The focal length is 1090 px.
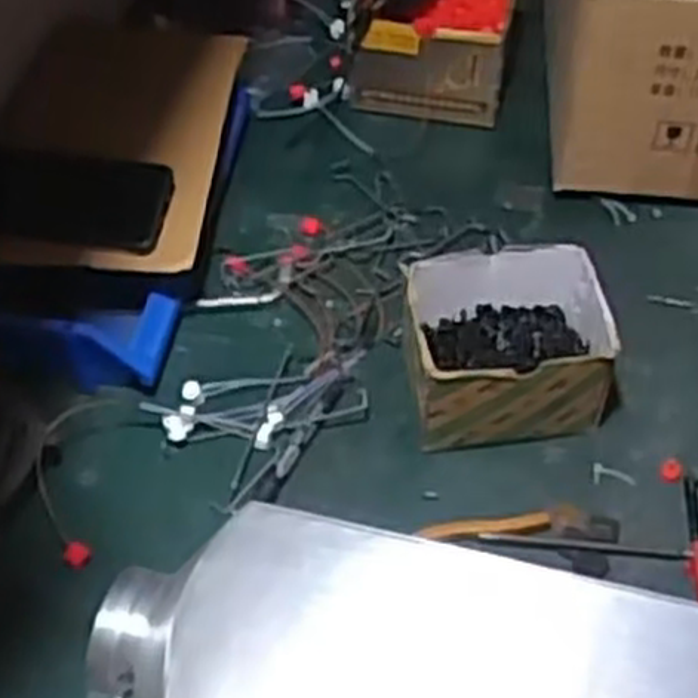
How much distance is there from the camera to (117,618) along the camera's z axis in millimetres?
585

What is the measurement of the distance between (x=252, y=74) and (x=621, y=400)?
50.4 centimetres

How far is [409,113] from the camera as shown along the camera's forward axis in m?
1.07

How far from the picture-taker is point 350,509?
79.2 cm

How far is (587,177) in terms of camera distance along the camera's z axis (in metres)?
0.97

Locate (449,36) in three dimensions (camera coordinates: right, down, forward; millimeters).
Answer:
(92, -285, 987)

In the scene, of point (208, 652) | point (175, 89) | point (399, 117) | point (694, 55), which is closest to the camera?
point (208, 652)

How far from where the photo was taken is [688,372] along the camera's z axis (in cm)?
87.2

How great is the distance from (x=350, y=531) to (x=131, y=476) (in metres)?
0.30

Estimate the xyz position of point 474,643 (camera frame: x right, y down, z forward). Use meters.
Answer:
(0.061, 0.141, 0.528)

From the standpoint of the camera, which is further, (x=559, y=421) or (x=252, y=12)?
(x=252, y=12)

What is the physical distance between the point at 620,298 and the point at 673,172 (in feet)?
0.42

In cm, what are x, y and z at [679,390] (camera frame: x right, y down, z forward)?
(26.2, 3.3, 86.2)

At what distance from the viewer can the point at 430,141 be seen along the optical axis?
3.445 ft

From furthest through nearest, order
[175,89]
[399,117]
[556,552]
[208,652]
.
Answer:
[399,117], [175,89], [556,552], [208,652]

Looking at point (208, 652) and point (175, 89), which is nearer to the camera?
point (208, 652)

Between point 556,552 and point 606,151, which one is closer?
point 556,552

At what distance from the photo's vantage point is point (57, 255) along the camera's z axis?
2.764 feet

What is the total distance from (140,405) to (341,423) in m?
0.16

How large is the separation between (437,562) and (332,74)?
649 millimetres

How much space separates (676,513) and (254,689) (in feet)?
1.28

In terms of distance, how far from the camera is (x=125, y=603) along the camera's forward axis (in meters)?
0.59

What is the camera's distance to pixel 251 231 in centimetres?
98.6
